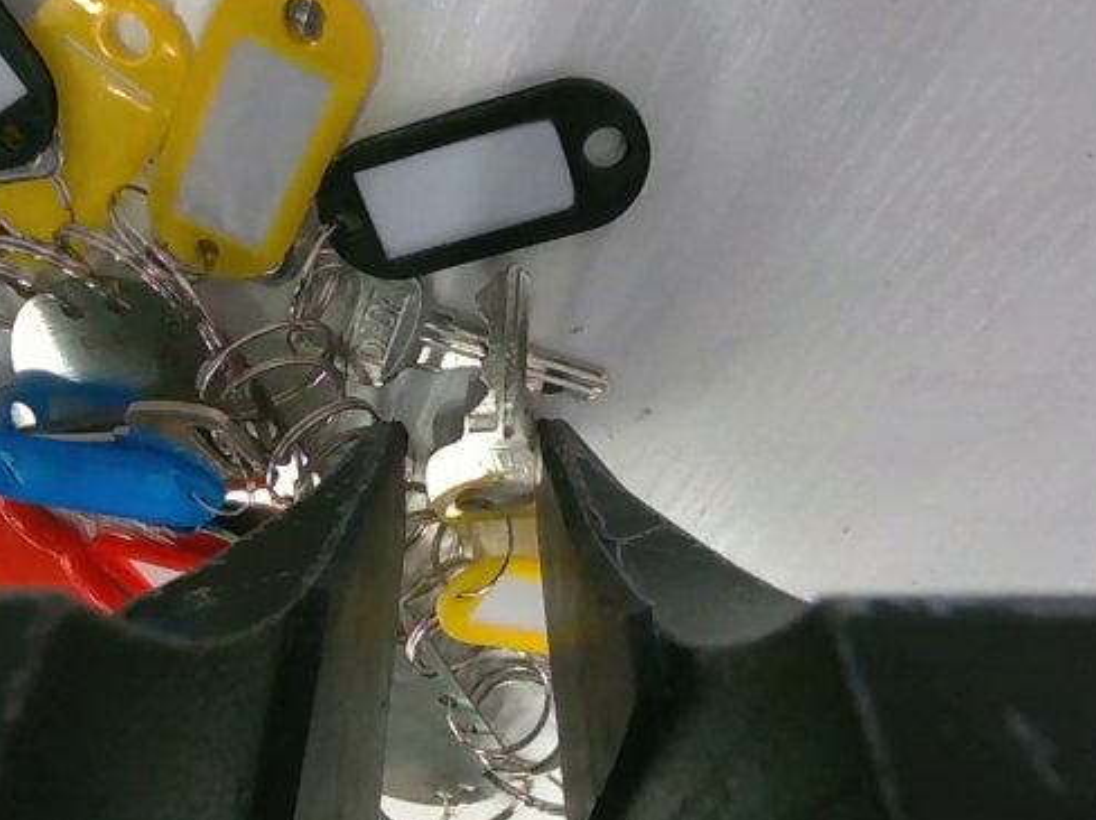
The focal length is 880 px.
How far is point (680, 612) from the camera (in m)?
0.071
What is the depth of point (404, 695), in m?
0.189
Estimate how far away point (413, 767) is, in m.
0.204
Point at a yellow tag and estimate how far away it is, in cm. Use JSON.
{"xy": [281, 81], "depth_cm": 12.1}
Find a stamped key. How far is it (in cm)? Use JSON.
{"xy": [485, 473], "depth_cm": 14.8}
